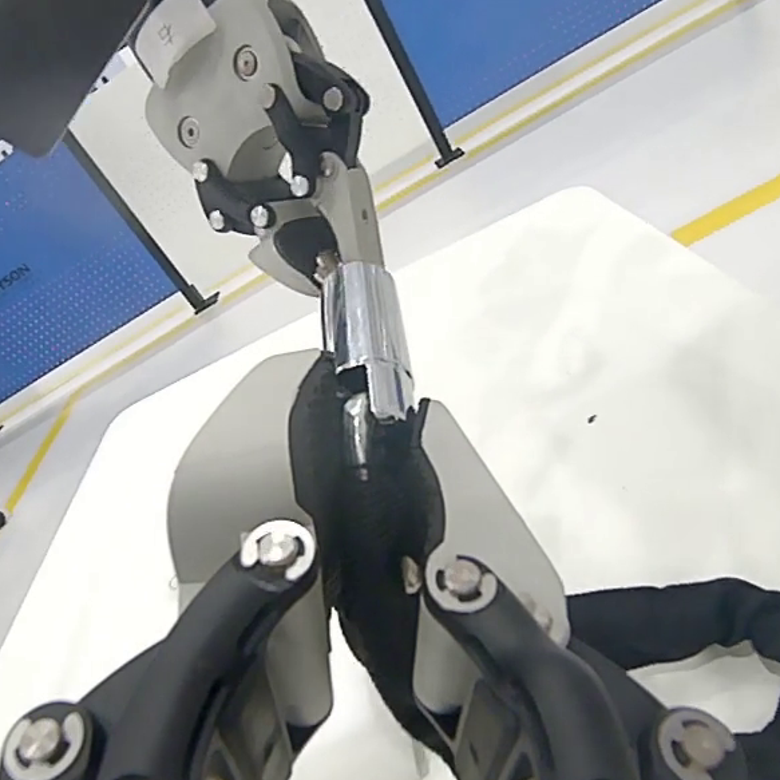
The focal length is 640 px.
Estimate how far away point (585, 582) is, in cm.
29.7
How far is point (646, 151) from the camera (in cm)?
200.1
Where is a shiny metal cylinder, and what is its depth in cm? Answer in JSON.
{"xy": [365, 339], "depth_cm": 12.5}
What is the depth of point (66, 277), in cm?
318.7
